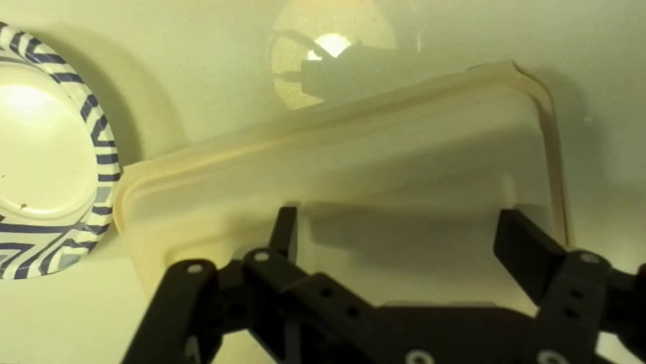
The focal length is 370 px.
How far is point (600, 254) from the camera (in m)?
0.254
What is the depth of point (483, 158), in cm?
15.7
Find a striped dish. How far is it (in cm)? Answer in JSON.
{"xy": [41, 249], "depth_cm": 23.9}
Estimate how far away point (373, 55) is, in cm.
22.1
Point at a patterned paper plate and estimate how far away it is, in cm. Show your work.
Pixel: (57, 140)
Endpoints: (60, 56), (60, 270)
Size in the image = 270 − 56 = 214 px
True size ≈ 12.7 cm
Depth = focal length × true size ÷ size in the image = 370 × 12.7 ÷ 214 = 22.0 cm
